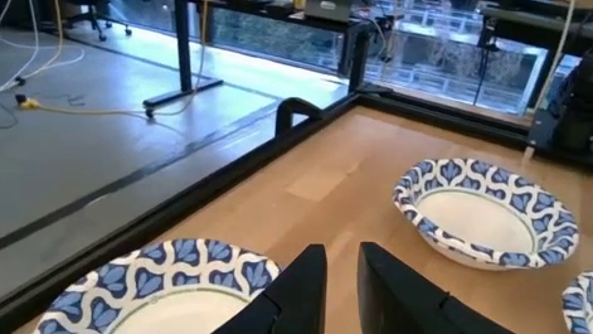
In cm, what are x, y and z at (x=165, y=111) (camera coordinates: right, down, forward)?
(-90.1, -37.8, 285.1)

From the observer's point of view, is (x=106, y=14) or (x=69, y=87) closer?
(x=69, y=87)

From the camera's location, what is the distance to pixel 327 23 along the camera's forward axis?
196.7 cm

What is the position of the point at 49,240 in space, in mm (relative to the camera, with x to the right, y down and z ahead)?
(-986, 293, 1624)

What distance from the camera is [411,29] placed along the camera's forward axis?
3.140 metres

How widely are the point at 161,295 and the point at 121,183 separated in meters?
1.861

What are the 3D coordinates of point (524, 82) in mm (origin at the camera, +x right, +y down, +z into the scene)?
(1832, -676, 3254)

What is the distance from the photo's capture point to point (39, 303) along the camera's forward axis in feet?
1.016

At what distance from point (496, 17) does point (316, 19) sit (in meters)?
1.110

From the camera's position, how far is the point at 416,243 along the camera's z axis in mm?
428

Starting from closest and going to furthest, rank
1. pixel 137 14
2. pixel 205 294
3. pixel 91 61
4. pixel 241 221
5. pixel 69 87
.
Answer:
pixel 205 294 < pixel 241 221 < pixel 69 87 < pixel 91 61 < pixel 137 14

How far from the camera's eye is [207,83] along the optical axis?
11.021ft

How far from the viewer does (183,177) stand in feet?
7.036

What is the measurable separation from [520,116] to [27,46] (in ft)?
14.176

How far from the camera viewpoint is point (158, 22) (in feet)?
13.969

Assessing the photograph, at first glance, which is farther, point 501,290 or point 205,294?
point 501,290

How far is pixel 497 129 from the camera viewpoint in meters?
0.691

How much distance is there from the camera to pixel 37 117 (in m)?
2.595

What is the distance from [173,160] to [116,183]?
1.148 ft

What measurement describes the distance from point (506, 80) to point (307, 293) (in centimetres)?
371.4

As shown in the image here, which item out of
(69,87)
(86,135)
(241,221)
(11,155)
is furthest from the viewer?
(69,87)

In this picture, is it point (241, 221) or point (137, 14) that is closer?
point (241, 221)

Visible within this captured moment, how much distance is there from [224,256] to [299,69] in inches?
143.69
